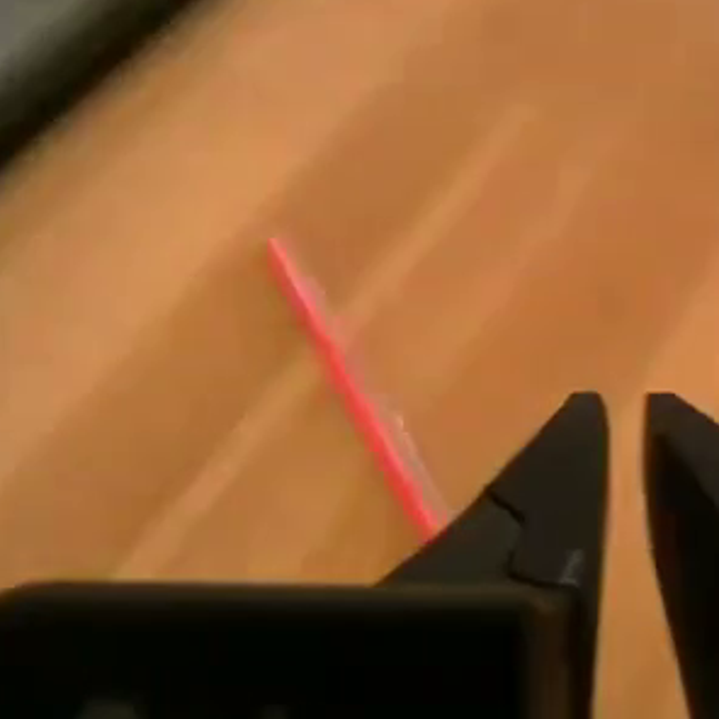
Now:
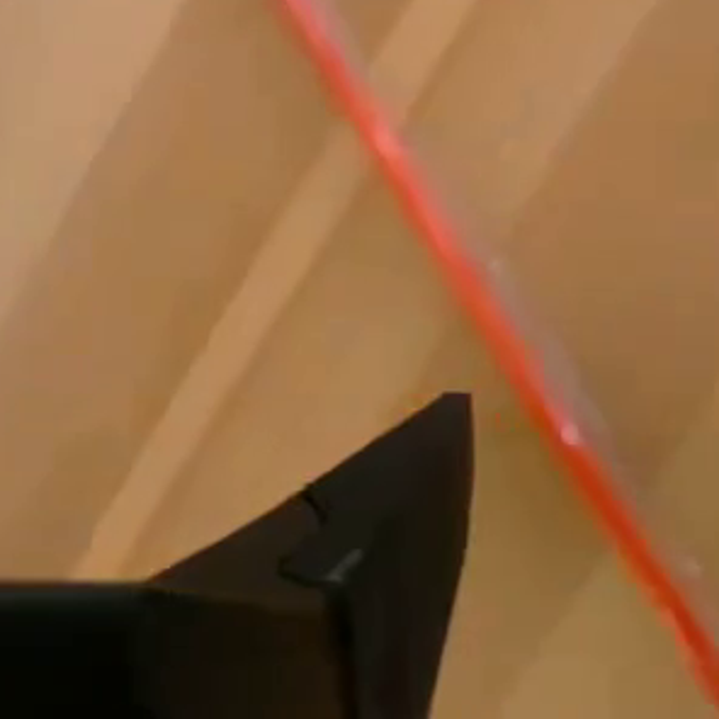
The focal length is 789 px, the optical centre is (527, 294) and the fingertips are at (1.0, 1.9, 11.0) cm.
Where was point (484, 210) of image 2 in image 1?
[401, 404]
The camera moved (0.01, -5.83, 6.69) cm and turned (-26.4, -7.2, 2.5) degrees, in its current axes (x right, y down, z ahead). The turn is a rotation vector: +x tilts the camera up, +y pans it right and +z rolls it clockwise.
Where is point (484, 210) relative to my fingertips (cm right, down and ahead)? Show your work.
Match in image 1: (401, 404)
Lens distortion: small
With the camera's turn undone = (401, 404) rotated by (26.4, 7.2, -2.5) degrees = (497, 35)
Shift in y = 35 - 210 = -175 px
Pixels from centre = 35 - 294 = -259 px
Depth = (focal length * move down - pixels from centre * move ahead) / shift = (789 * (-5.83) - (-259) * 6.69) / (-175) = (-4599.87 - (-1732.71)) / (-175) = -2867.16 / (-175) = 16.4 cm
Right of the camera = (x - centre x) * depth / focal length = (484 - 527) * 16.4 / 789 = -0.9 cm
Down from the camera = (y - centre y) * depth / focal length = (210 - 294) * 16.4 / 789 = -1.7 cm
From the fingertips = (right, down, depth) - fingertips = (-0.9, -1.7, 16.4) - (1.0, 1.9, 11.0) = (-1.9, -3.6, 5.4) cm
Would the fingertips close on that exact spot? no
